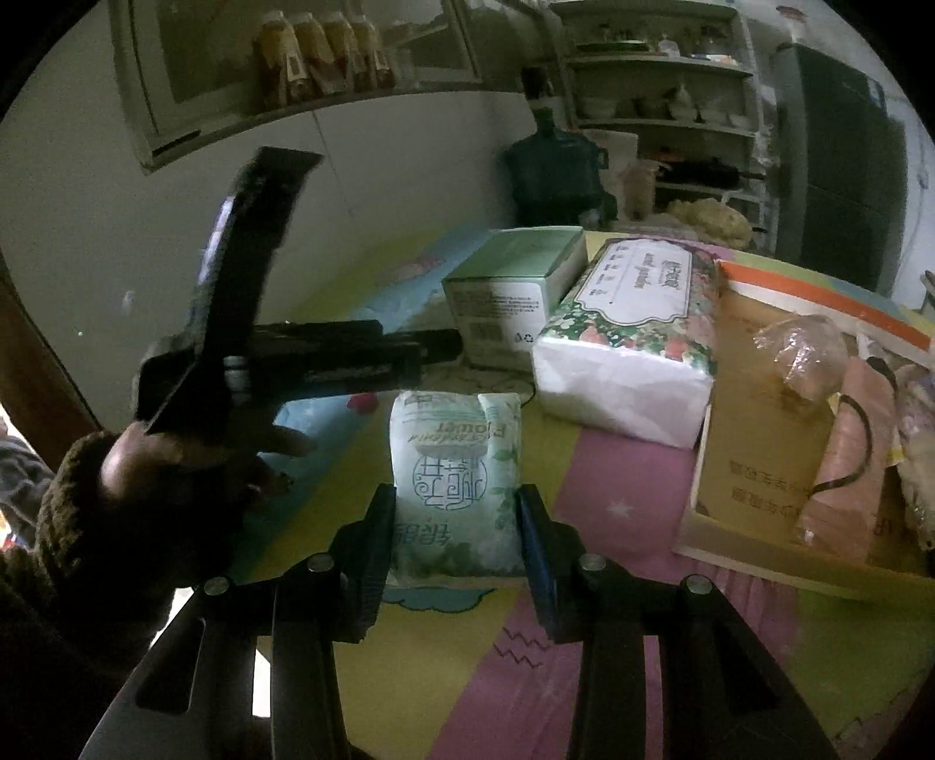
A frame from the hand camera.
Width across the small tissue pack @ (457, 486), please.

4.0 centimetres

